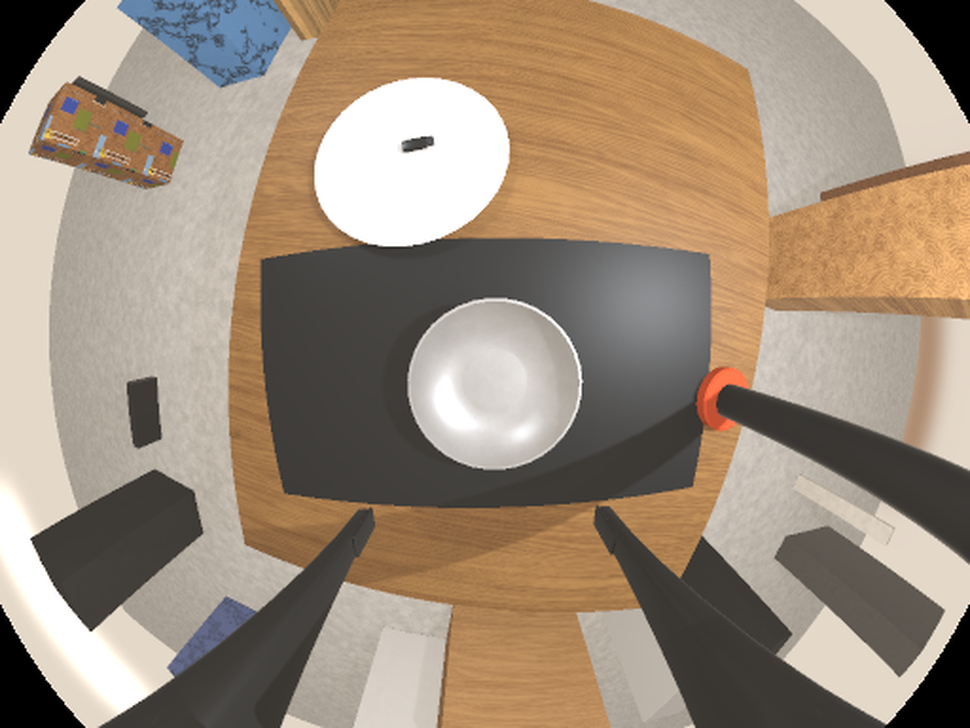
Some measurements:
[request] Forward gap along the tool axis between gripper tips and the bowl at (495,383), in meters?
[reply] 0.302
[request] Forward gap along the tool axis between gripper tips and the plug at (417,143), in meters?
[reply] 0.284
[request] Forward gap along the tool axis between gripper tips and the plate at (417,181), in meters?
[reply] 0.295
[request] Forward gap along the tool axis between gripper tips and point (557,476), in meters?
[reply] 0.310
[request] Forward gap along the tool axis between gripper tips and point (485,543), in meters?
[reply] 0.313
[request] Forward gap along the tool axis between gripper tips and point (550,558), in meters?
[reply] 0.314
